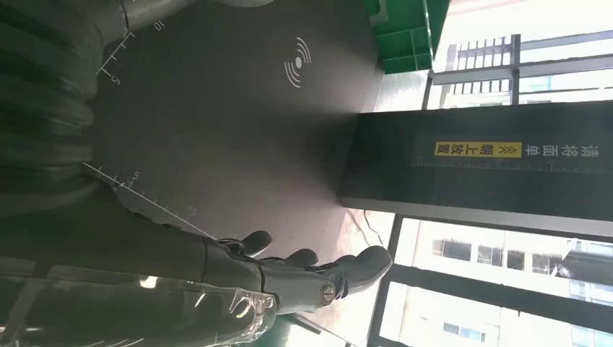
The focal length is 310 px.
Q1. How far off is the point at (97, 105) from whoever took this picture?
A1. Somewhere near 17.8 cm.

